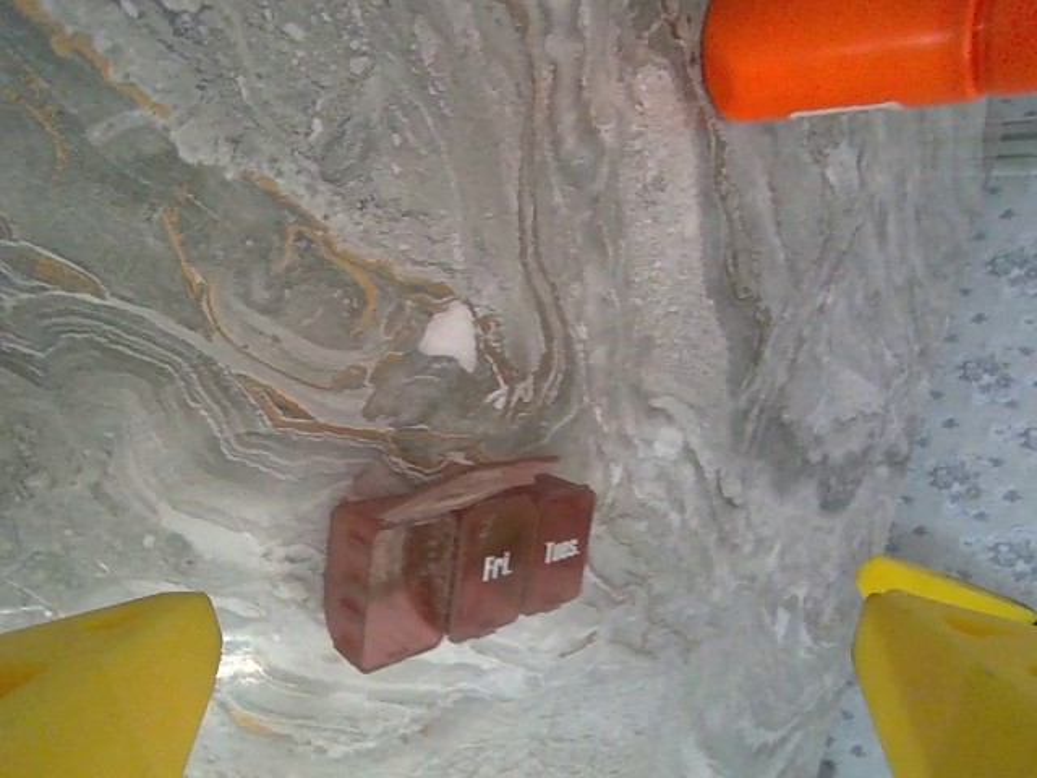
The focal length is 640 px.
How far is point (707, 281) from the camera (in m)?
0.276
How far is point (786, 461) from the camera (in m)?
0.382
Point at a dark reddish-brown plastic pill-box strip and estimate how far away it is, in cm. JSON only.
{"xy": [480, 550], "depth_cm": 17.2}
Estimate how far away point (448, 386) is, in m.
0.184
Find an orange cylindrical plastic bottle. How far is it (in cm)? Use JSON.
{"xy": [780, 57], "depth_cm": 22.3}
